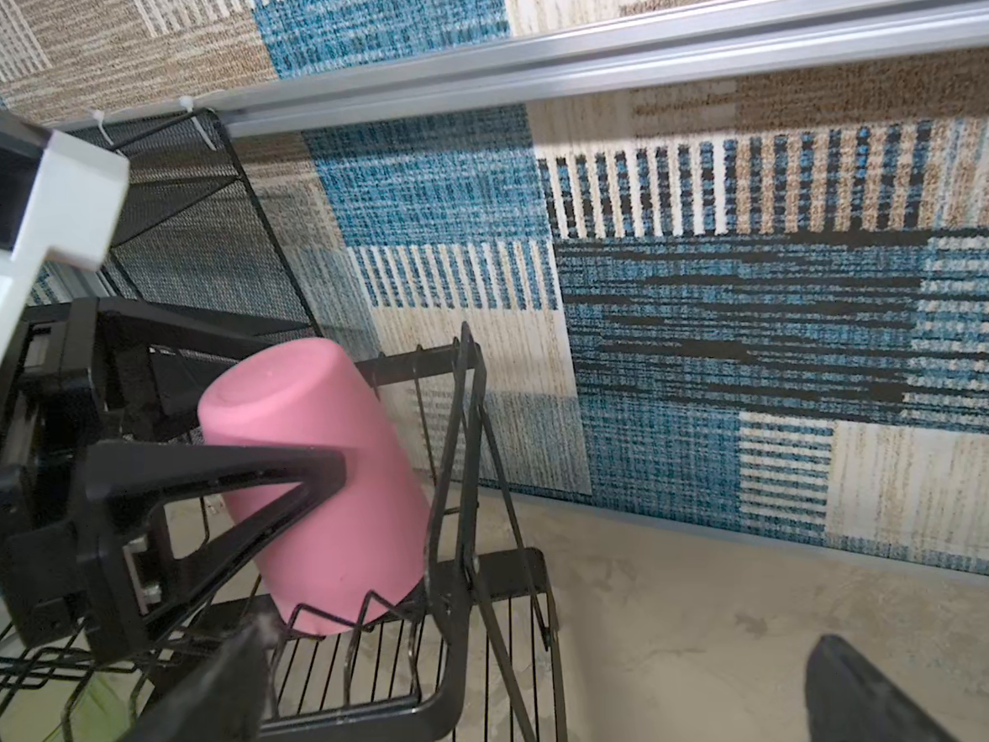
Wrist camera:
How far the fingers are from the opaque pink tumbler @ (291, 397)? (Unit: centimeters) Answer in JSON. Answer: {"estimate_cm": 15.5}
